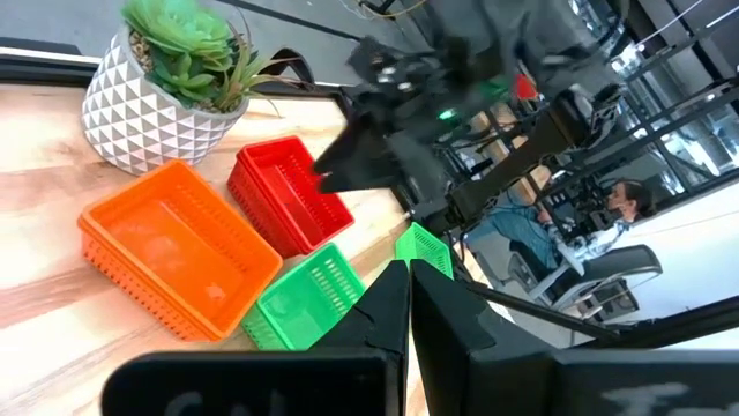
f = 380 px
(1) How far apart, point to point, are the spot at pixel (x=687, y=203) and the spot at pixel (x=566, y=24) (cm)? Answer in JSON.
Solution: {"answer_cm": 425.2}
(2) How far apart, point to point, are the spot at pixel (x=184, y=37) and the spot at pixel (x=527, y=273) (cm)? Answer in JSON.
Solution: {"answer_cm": 246.4}
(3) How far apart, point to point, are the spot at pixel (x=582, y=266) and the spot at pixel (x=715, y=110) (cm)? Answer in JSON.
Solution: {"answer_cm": 254.9}
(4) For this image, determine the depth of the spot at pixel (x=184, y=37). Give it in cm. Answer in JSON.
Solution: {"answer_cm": 34.1}
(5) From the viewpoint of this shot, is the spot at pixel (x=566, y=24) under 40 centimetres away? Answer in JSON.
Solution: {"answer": true}
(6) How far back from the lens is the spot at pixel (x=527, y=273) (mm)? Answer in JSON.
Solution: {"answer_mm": 2431}
